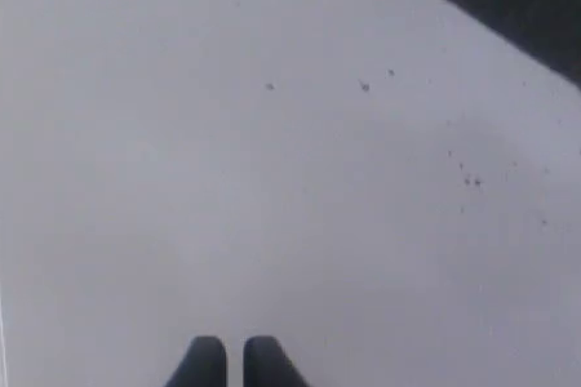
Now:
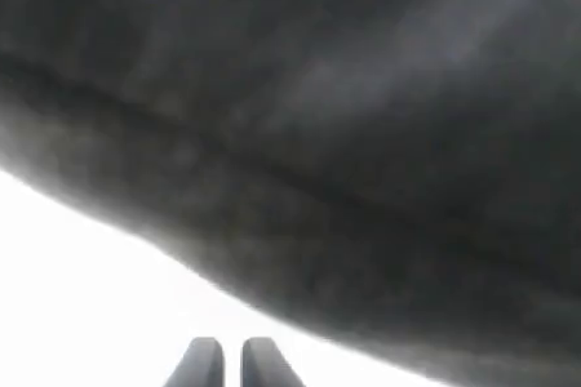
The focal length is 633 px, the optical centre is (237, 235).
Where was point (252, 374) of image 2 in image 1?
on the gripper
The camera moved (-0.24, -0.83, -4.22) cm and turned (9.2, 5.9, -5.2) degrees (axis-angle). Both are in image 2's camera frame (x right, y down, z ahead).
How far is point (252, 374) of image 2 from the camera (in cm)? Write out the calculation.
In image 1: it moves with the camera, so can't triangulate
Depth by eye ≈ 10.4 cm
